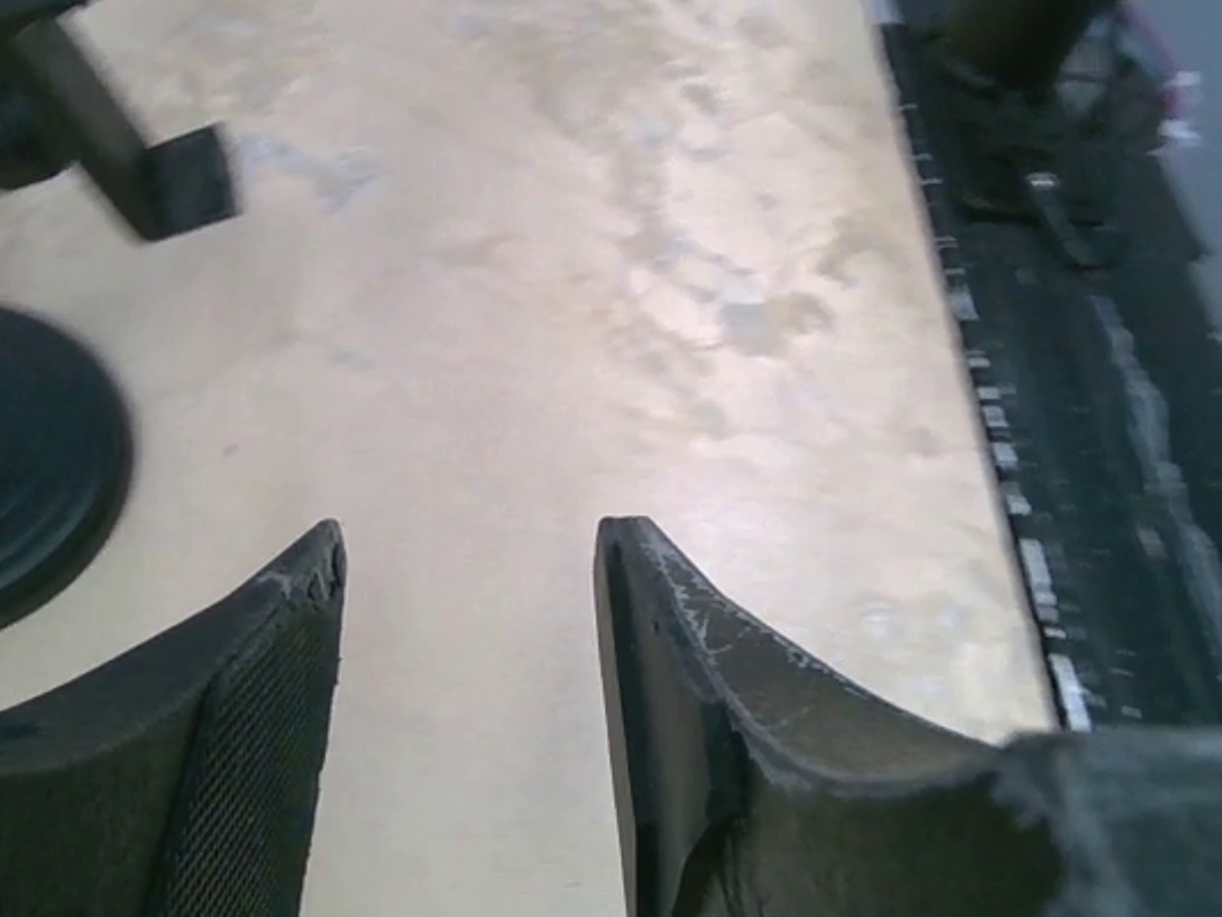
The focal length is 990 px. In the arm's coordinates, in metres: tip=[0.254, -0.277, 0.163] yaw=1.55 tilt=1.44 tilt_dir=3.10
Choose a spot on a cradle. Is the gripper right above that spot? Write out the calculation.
Cradle: at (76, 58)
Spot straight below the gripper: (451, 777)
Offset right in the image ~ -0.083 m
Offset up in the image ~ 0.094 m
Image right, in the arm's axes = (cos(yaw), sin(yaw)) = (cos(1.55), sin(1.55)) = (0.021, 1.000)
Image up, in the arm's axes = (-sin(yaw), cos(yaw)) = (-1.000, 0.021)
Move = offset right * image right + offset up * image up = -0.083 * (0.021, 1.000) + 0.094 * (-1.000, 0.021) = (-0.096, -0.081) m
New position = tip + move = (0.254, -0.277) + (-0.096, -0.081) = (0.158, -0.358) m
Length of the move = sqrt((-0.096)**2 + (-0.081)**2) = 0.126 m
Lined up (within 0.02 m)? 0.126 >= 0.02, so no
